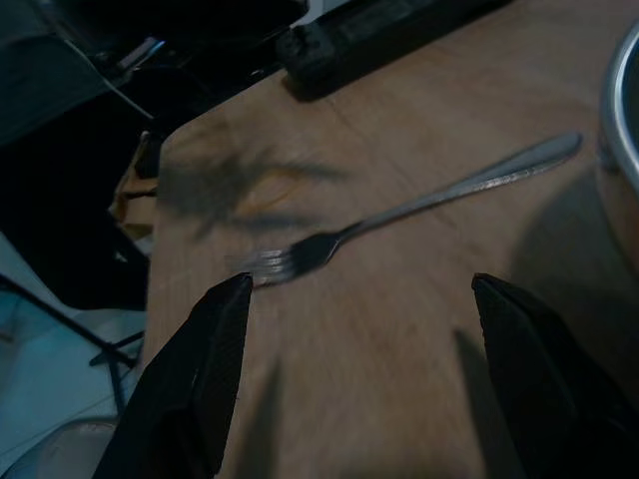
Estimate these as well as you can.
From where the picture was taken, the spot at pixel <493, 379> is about 11 centimetres away.
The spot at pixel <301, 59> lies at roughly 33 centimetres from the camera.
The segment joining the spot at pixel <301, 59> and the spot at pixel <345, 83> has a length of 4 centimetres.
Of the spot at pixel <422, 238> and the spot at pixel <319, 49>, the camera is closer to the spot at pixel <422, 238>.
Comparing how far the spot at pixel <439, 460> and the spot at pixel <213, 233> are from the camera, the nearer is the spot at pixel <439, 460>.
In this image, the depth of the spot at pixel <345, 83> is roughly 35 centimetres.
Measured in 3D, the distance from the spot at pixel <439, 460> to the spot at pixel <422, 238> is 9 centimetres.
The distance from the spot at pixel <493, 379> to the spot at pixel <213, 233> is 20 centimetres.
